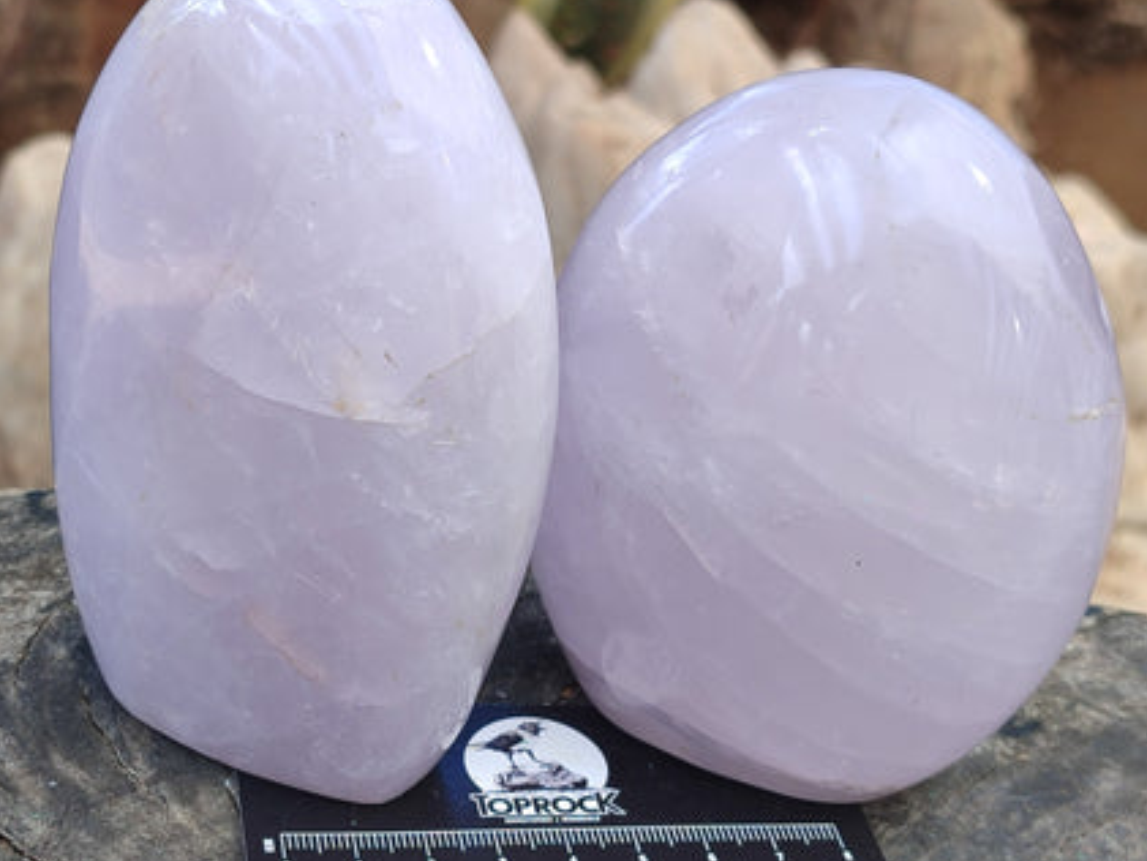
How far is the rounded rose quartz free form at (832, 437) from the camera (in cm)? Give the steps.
Edge pixels: (836, 70), (836, 804)
Real size ~ 10.4 cm
Size in the image = 804 - 70 = 734 px
Focal length ~ 1530 px
Depth = focal length * real size / size in the image = 1530 * 10.4 / 734 = 21.7 cm
